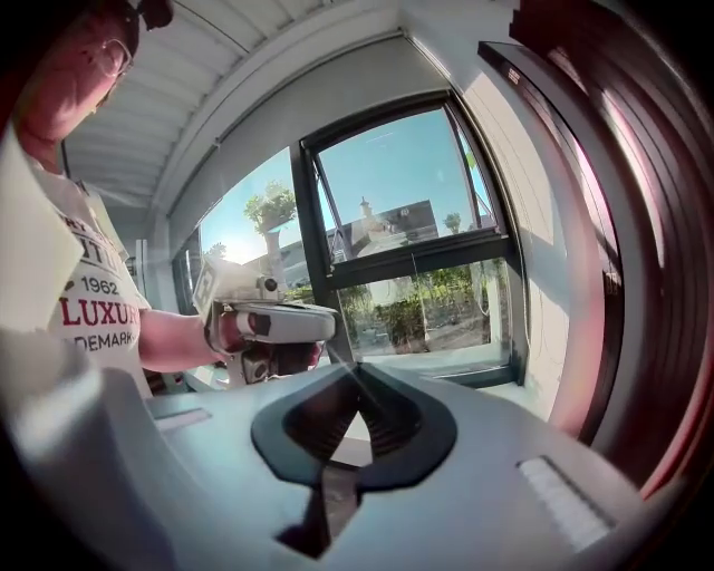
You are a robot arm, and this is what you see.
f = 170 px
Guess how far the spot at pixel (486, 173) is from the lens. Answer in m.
approximately 0.519 meters
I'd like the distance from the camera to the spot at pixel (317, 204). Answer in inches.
approximately 32.2 inches
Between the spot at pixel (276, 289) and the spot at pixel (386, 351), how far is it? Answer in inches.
approximately 33.7 inches
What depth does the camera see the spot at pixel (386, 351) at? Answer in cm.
approximately 92.4 centimeters
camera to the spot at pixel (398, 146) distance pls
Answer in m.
approximately 0.645 meters
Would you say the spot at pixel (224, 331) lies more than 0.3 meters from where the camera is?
no
